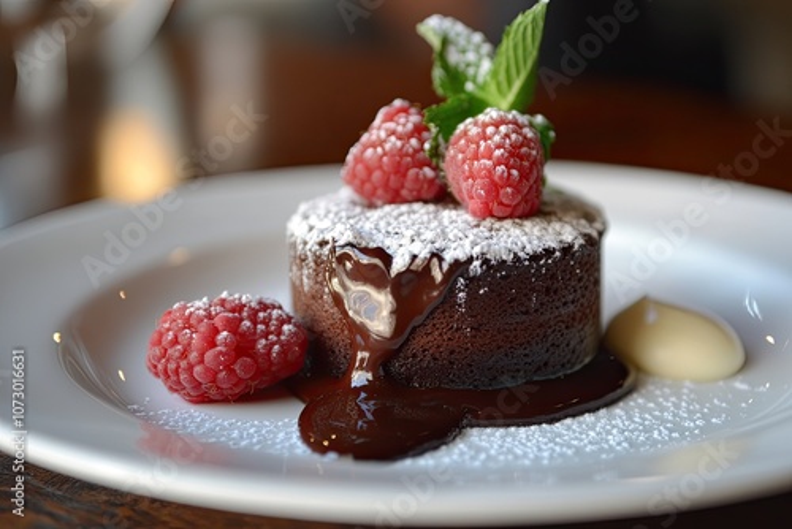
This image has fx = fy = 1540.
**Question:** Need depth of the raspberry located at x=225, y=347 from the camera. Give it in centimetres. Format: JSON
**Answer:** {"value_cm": 31.6}

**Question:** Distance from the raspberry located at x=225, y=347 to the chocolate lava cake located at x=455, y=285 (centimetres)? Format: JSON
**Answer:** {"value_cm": 4.9}

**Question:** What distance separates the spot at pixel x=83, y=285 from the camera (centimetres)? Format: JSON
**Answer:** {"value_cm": 37.3}

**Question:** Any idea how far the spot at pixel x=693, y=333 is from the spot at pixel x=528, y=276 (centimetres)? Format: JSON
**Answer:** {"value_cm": 4.3}

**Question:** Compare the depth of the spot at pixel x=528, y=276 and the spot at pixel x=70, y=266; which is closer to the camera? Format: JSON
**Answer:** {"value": "spot at pixel x=528, y=276"}

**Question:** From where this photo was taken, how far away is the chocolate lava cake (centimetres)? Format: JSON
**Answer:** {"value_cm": 31.9}

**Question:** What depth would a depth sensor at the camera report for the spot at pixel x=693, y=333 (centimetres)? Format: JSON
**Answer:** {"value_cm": 34.1}

